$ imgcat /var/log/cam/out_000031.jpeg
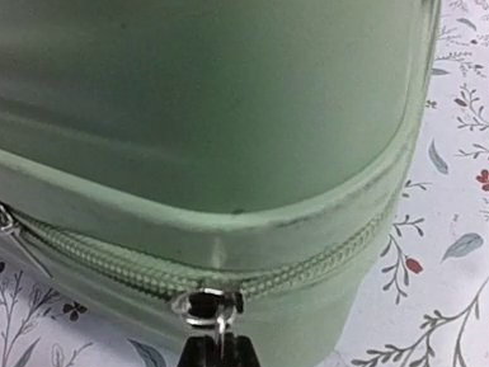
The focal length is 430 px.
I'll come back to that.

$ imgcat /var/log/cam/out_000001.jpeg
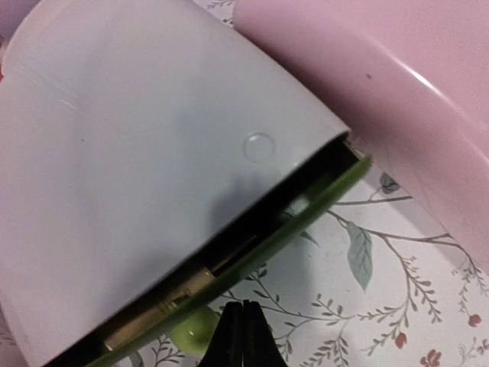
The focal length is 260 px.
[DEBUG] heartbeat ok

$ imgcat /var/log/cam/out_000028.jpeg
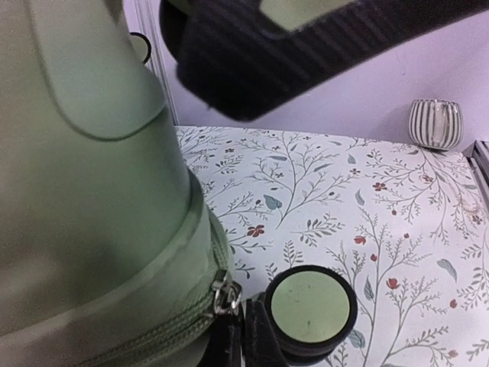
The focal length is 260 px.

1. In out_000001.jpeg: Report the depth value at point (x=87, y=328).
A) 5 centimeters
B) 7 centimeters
B
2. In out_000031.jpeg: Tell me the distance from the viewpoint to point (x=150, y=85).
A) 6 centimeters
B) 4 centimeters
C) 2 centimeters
A
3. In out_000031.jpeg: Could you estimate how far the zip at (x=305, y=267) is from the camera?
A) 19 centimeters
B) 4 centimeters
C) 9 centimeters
C
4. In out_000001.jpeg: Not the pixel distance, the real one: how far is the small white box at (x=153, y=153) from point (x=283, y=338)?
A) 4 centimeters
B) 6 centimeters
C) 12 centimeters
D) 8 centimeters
C
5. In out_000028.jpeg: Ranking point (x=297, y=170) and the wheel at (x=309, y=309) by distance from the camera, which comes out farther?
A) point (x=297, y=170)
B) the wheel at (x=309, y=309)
A
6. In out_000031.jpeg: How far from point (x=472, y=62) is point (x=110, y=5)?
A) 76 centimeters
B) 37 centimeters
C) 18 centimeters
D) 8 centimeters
B
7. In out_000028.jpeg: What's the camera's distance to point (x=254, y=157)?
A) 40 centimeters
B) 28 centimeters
A
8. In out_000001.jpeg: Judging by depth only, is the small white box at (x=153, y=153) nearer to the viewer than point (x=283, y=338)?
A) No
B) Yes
B
